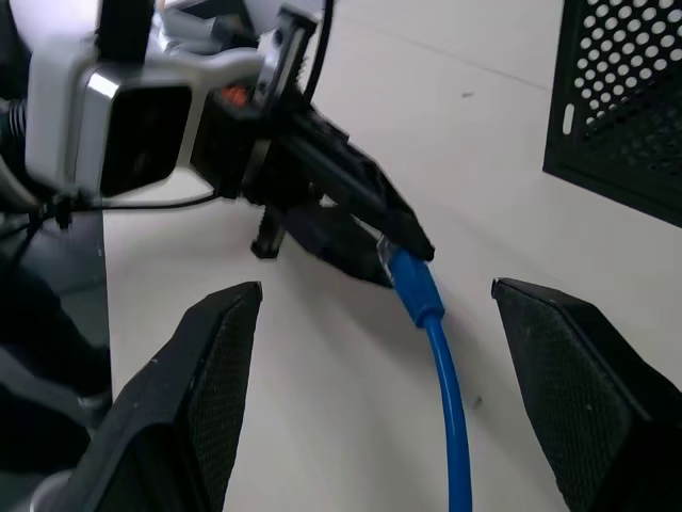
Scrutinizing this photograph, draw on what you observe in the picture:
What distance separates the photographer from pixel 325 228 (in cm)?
15.9

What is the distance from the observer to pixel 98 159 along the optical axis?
130 millimetres

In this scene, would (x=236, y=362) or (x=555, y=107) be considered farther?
(x=555, y=107)

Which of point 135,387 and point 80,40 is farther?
point 80,40

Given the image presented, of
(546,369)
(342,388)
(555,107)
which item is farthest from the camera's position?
(555,107)

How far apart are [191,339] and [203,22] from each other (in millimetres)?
178

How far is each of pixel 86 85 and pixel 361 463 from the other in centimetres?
17.2

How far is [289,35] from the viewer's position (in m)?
0.15

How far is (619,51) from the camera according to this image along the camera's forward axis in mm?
201

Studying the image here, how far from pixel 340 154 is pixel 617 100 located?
16.4 cm

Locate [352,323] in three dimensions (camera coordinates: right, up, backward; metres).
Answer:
(0.009, -0.037, -0.231)

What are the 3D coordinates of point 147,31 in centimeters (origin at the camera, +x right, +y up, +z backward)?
(-6.1, 7.3, -13.5)

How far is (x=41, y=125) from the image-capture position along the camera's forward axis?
0.13 meters

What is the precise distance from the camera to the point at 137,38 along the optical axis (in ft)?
0.44

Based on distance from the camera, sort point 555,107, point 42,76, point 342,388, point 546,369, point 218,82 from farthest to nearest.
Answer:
1. point 555,107
2. point 342,388
3. point 218,82
4. point 42,76
5. point 546,369

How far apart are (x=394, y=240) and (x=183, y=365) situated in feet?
0.29

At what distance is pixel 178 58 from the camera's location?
6.10 inches

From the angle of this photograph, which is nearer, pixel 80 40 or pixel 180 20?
pixel 80 40

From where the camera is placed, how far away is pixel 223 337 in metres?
0.07

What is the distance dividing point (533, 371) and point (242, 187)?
0.425 feet

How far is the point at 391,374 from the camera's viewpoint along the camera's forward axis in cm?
20.5

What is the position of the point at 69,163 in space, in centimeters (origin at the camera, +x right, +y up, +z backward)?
(-8.4, 2.9, -13.2)

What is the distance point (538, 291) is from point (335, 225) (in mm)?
87
